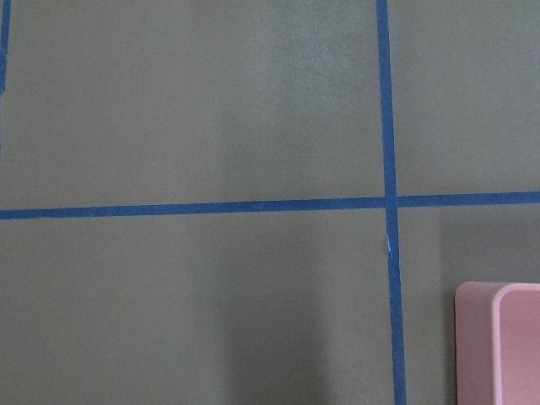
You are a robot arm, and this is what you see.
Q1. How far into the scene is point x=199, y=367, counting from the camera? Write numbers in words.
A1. Thirty-six centimetres

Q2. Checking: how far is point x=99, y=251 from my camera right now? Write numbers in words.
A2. Thirty-nine centimetres

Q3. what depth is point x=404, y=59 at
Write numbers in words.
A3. Thirty-six centimetres

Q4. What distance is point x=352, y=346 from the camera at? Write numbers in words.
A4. Thirty-four centimetres

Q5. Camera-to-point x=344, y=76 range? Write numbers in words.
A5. Thirty-seven centimetres

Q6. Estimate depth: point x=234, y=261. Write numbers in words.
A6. Thirty-seven centimetres

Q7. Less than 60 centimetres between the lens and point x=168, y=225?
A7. Yes

